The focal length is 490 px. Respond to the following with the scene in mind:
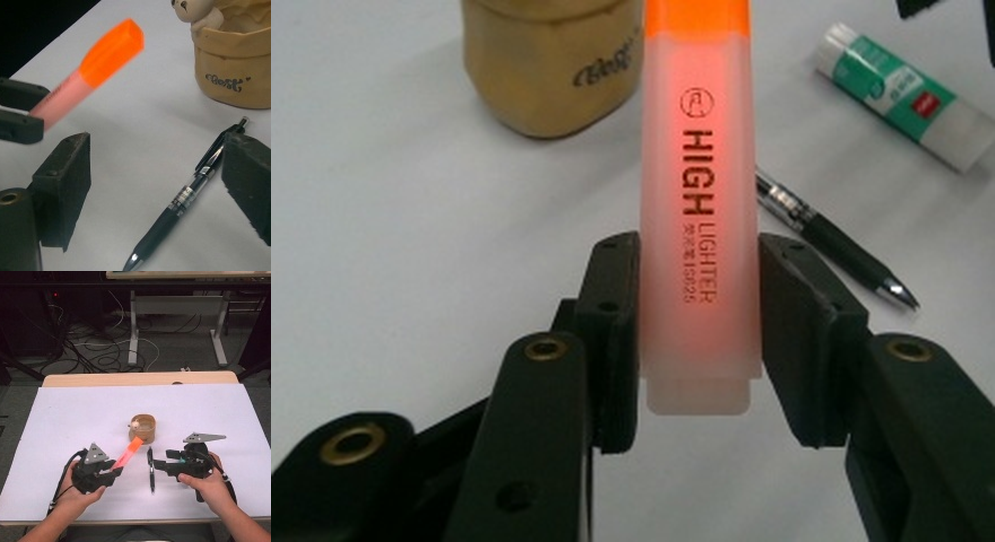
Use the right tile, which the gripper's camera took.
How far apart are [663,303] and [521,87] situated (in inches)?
5.97

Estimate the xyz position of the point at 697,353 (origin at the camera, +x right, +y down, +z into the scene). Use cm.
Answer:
(1.2, 1.5, 9.0)

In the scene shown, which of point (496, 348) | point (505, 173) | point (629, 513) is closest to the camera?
point (629, 513)

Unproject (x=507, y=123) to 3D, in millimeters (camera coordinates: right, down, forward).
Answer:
(-57, -67, 227)

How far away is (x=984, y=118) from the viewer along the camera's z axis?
21.2 centimetres

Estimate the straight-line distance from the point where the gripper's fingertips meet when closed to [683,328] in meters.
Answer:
0.024

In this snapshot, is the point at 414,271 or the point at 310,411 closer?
the point at 310,411

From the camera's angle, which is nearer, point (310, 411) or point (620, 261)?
point (620, 261)

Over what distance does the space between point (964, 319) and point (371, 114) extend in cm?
27.9

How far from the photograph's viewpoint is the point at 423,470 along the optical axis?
66 mm

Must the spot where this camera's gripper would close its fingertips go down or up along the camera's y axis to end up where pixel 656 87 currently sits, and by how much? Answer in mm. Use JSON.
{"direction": "up", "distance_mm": 43}

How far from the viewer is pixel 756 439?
16.7cm

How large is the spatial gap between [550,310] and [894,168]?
0.175 m

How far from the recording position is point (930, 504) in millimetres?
50

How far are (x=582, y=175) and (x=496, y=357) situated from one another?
9.0 centimetres

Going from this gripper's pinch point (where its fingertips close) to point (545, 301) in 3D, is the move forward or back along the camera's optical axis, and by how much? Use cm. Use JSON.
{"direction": "forward", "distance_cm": 8.0}

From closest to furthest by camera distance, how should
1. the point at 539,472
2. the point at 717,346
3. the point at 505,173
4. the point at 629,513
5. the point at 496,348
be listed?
1. the point at 539,472
2. the point at 717,346
3. the point at 629,513
4. the point at 496,348
5. the point at 505,173

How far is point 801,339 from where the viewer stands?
0.259ft

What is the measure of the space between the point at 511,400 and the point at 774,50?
26.7 cm

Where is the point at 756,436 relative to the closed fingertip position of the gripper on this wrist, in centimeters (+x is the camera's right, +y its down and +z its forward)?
(2.6, 5.0, 5.5)

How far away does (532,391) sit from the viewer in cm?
6.4

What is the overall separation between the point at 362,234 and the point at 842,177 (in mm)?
212

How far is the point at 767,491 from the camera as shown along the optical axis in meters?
0.159

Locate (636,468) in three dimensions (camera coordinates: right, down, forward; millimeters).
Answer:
(1, 66, 163)

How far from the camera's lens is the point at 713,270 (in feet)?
0.292

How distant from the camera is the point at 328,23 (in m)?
0.272

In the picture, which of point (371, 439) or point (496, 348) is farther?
point (496, 348)
